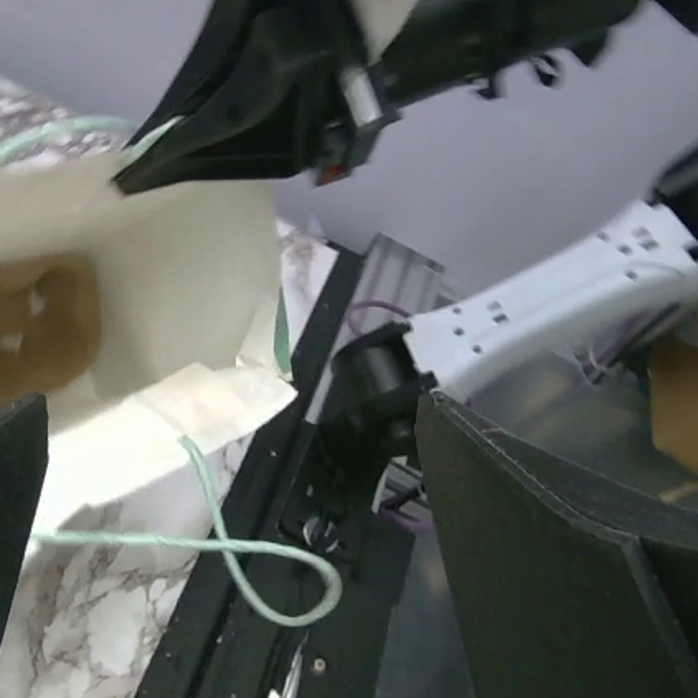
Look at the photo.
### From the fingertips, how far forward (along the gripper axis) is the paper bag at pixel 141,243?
roughly 16.5 cm

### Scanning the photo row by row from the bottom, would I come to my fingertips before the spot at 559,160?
yes

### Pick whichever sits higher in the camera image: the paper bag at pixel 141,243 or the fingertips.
the paper bag at pixel 141,243

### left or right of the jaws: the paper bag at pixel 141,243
left

